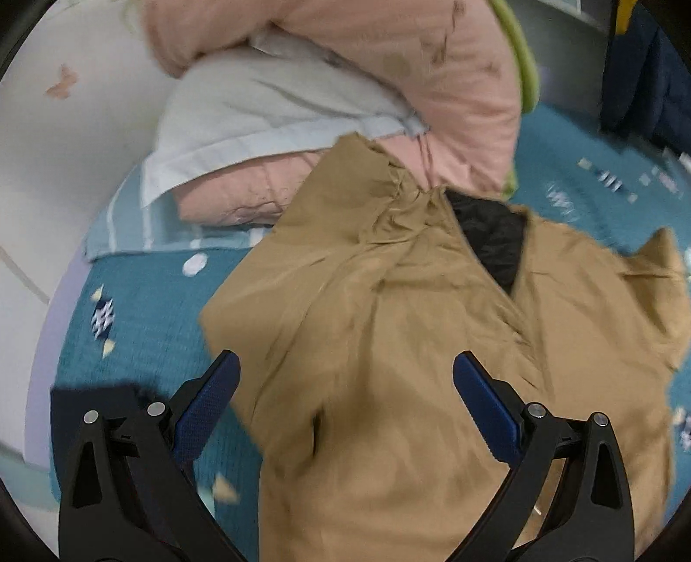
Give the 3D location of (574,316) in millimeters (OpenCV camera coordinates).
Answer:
(230, 37, 194)

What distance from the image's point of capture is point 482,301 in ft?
0.698

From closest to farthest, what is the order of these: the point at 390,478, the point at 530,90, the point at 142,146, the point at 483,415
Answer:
1. the point at 483,415
2. the point at 390,478
3. the point at 530,90
4. the point at 142,146

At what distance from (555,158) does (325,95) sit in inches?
17.97

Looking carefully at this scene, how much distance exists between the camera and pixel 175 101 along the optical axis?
0.716ft

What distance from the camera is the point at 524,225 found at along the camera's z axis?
266 mm

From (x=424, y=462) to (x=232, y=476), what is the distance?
0.543 feet

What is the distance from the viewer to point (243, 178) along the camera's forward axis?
0.904ft

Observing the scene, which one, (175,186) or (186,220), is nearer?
(175,186)

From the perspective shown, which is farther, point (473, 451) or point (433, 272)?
point (433, 272)

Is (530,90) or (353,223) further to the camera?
(530,90)

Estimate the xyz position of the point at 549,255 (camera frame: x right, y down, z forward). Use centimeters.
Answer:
(22.7, -2.7, 23.3)

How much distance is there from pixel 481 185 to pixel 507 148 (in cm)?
5.3

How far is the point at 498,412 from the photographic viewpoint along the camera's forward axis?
0.230ft

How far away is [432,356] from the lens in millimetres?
200

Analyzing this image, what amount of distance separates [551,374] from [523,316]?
0.204 ft

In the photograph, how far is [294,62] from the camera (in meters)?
0.201

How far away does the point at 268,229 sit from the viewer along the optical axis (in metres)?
0.339

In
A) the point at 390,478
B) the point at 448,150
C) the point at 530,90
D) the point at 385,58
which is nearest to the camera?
the point at 390,478

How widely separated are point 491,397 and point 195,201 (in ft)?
1.109

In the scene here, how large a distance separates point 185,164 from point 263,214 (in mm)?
114

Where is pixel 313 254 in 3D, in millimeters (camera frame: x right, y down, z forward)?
(-28, -23, 227)

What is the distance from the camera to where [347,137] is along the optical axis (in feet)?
0.749
